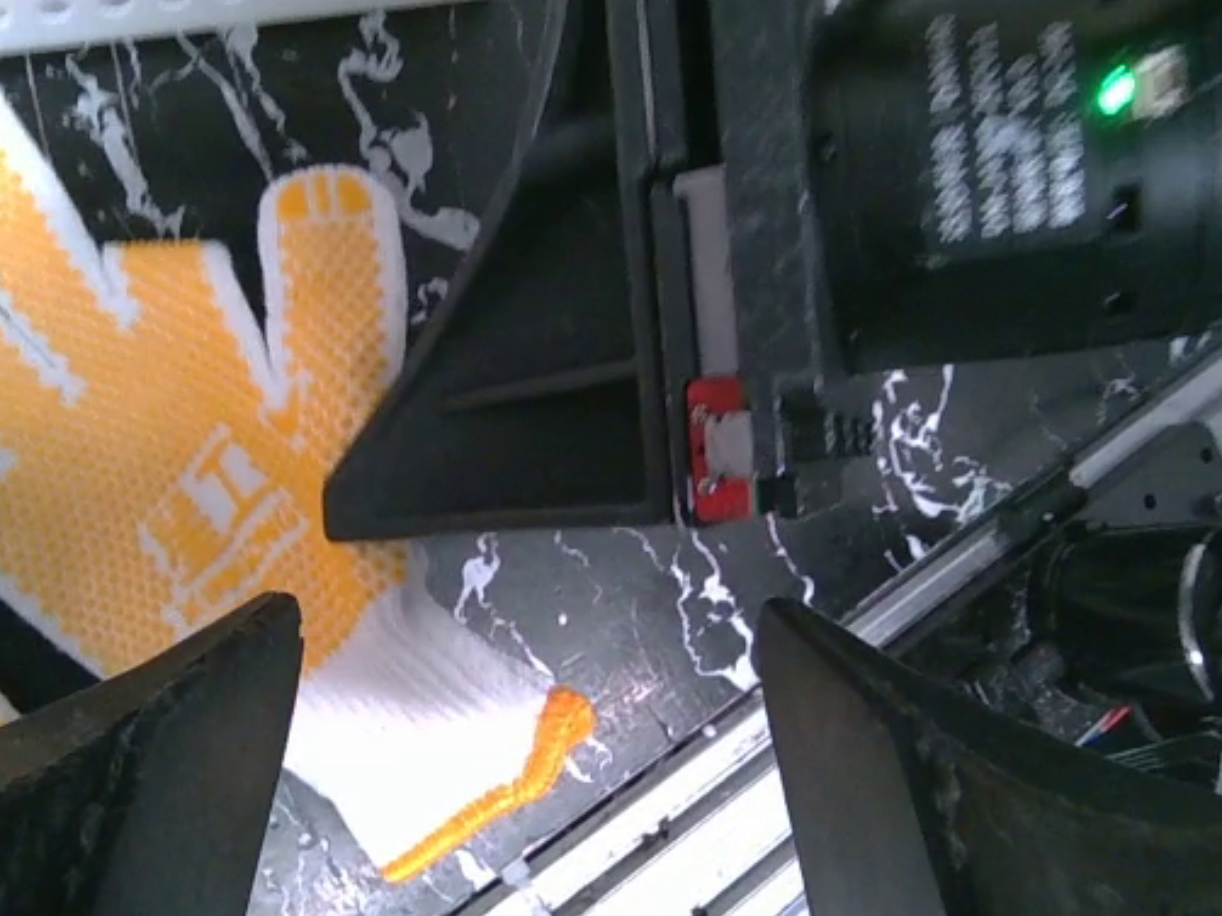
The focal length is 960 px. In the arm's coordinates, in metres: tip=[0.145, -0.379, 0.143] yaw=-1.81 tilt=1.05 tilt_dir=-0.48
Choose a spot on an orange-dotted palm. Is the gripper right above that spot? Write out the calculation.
Orange-dotted palm: at (91, 423)
Spot straight below the gripper: (374, 621)
Error right in the picture: about -0.071 m
Error up in the picture: about 0.050 m
Picture right, in the arm's axes = (cos(yaw), sin(yaw)) = (cos(-1.81), sin(-1.81)) = (-0.237, -0.972)
Picture up, in the arm's axes = (-sin(yaw), cos(yaw)) = (0.972, -0.237)
Move = error right * picture right + error up * picture up = -0.071 * (-0.237, -0.972) + 0.050 * (0.972, -0.237) = (0.065, 0.057) m
New position = tip + move = (0.145, -0.379) + (0.065, 0.057) = (0.210, -0.322) m
Distance to move = sqrt(0.065^2 + 0.057^2) = 0.086 m
Lined up (within 0.02 m)? 0.086 >= 0.02, so no
